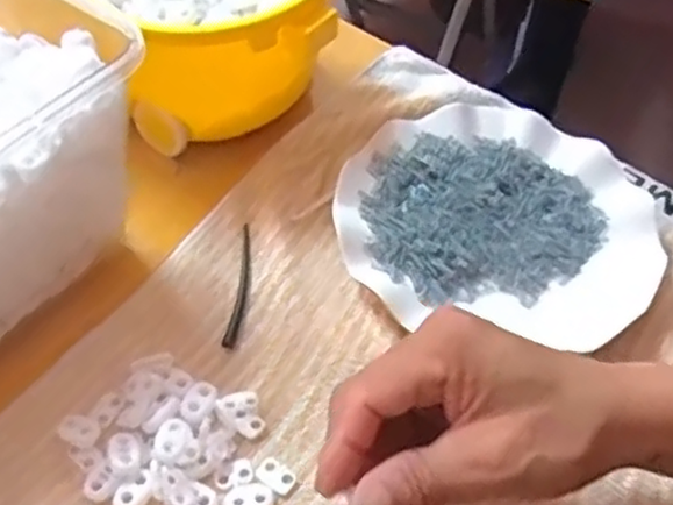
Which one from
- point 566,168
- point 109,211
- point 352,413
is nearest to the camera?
point 352,413

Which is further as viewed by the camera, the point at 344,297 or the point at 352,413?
the point at 344,297

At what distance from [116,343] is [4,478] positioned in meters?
0.086

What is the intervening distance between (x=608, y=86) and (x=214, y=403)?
1.358m

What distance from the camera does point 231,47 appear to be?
0.441 metres

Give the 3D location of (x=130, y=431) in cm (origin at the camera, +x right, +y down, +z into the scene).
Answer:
(-10.0, 8.6, 38.2)

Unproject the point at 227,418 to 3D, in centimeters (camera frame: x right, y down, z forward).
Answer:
(-5.4, 8.2, 39.1)

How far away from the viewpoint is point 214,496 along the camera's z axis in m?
0.367

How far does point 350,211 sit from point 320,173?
4.9 centimetres

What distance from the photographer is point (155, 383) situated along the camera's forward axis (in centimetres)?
39.1

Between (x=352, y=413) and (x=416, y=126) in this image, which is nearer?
(x=352, y=413)

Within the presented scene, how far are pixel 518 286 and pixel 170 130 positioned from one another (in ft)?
0.758

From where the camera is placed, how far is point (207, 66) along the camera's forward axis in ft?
1.472

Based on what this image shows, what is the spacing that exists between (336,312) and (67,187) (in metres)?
0.161

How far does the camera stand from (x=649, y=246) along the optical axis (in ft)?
1.546

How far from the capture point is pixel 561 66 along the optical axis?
1523 mm

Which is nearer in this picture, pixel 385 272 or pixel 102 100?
pixel 102 100

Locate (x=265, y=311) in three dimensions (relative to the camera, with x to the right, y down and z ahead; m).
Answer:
(-0.039, 0.032, 0.437)

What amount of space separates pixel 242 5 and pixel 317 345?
230mm

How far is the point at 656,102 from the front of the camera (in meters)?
1.580

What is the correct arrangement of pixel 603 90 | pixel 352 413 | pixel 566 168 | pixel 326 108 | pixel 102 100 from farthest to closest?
1. pixel 603 90
2. pixel 326 108
3. pixel 566 168
4. pixel 102 100
5. pixel 352 413

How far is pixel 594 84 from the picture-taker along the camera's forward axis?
1.545 meters

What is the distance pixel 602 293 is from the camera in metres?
0.449
